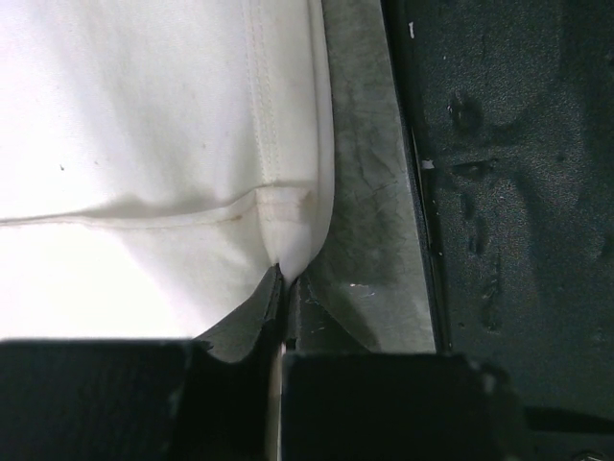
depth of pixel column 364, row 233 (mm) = 139
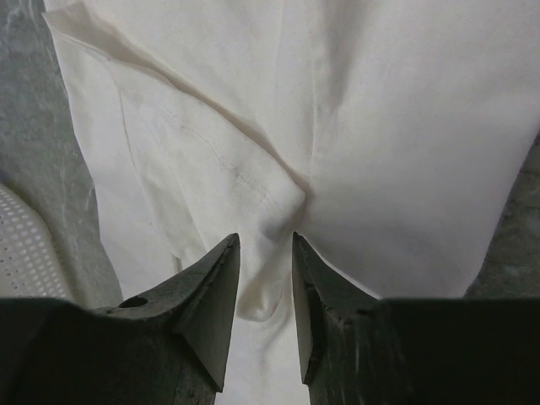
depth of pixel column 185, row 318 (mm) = 70
